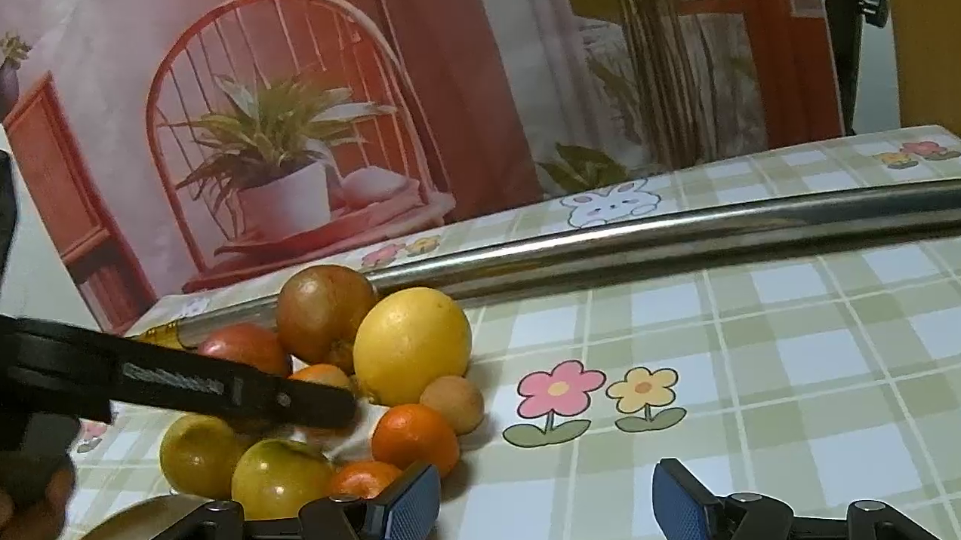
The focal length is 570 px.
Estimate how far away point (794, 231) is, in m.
0.28
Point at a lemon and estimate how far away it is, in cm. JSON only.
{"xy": [414, 337], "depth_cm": 24.9}
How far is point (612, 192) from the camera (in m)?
0.45
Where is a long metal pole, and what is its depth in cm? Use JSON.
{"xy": [817, 221], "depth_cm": 27.8}
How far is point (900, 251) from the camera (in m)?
0.26
